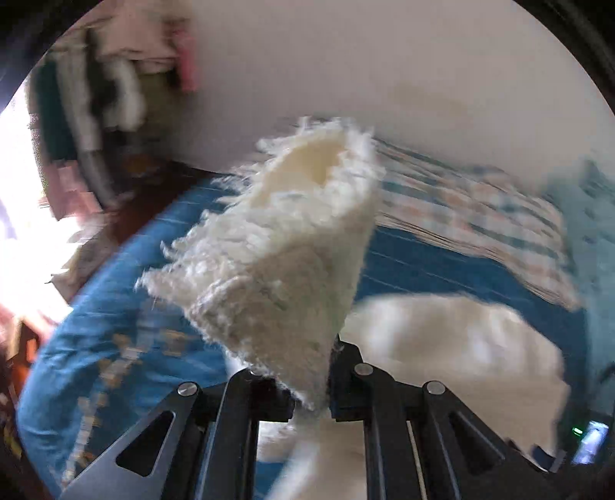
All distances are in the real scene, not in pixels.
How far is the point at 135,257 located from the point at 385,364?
46.6 centimetres

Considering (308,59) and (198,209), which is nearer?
(198,209)

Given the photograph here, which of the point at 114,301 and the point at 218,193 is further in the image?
the point at 218,193

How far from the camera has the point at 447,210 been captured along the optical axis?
51.6cm

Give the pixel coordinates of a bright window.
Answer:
[23, 215]

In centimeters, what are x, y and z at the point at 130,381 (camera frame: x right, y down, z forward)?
(-25.7, 17.4, 23.1)

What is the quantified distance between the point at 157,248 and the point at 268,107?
0.885m

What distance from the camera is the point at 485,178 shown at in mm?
627

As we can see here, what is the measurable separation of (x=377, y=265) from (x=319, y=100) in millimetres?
777

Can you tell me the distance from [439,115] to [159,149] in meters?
1.635

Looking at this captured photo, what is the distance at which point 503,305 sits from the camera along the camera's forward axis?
1.120ft

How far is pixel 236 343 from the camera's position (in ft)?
0.202

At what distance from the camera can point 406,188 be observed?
567 millimetres

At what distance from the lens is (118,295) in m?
0.305

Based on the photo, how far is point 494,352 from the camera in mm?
276

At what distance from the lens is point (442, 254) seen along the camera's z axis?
437 millimetres

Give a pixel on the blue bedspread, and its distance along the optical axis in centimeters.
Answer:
(115, 308), 28.9 centimeters

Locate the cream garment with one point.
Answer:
(285, 246)

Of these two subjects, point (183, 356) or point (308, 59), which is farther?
point (308, 59)

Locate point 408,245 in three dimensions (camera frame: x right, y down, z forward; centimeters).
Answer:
(20.4, -3.0, 44.9)
